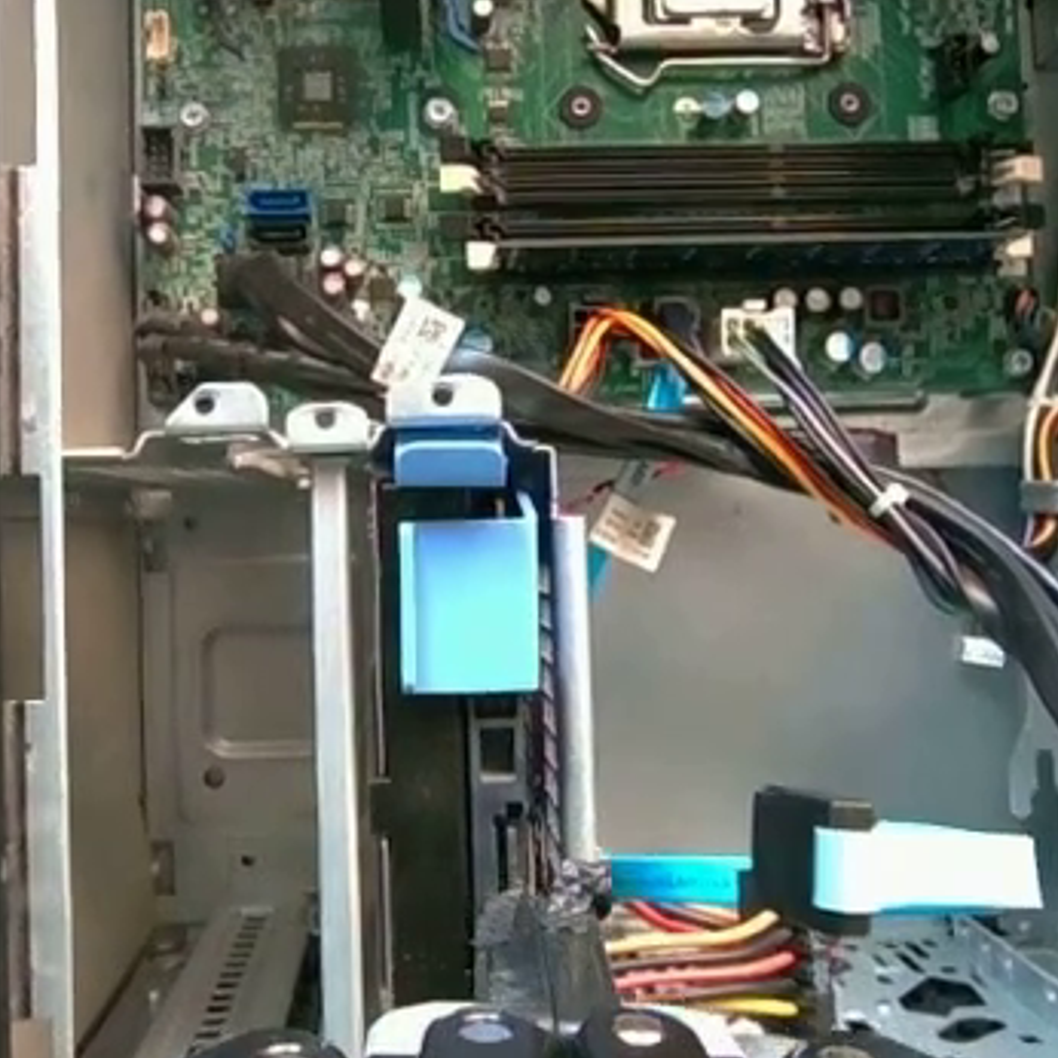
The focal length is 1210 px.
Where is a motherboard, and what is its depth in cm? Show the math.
Position in the image: (542, 25)
Edges: (139, 64), (1022, 64)
Apparent size = 1022 - 139 = 883 px
True size: about 24.4 cm
Distance = focal length * true size / apparent size = 1210 * 24.4 / 883 = 33.4 cm
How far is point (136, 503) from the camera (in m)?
0.33
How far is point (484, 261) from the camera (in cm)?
30.5
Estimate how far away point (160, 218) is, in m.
0.31
